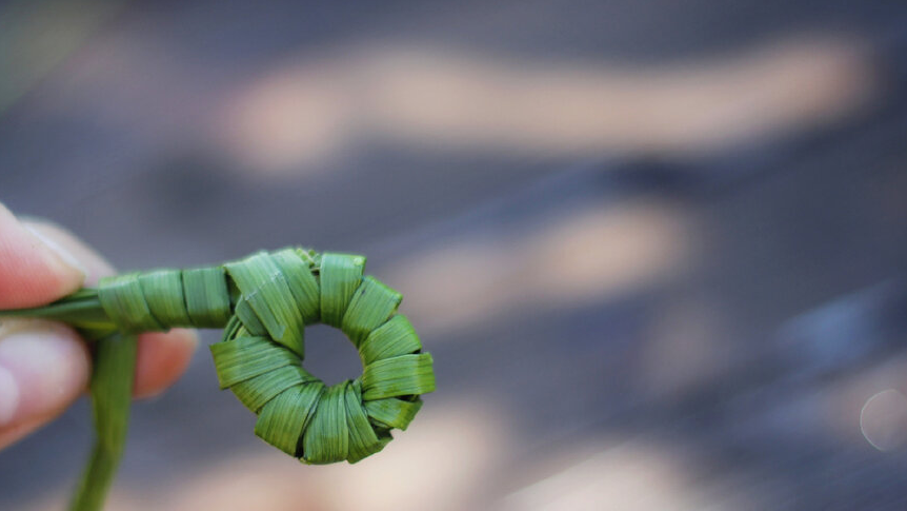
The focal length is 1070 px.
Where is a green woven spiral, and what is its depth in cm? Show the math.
Position in the image: (276, 345)
Endpoints: (106, 279), (420, 403)
Apparent span = √((420 − 106)² + (403 − 279)²) = 338 px
Physical span ≈ 4.7 cm
Depth = focal length × physical span ÷ apparent span = 1070 × 4.7 ÷ 338 = 14.9 cm
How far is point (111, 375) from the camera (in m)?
0.174
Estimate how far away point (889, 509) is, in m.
0.222
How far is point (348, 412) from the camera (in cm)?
14.3
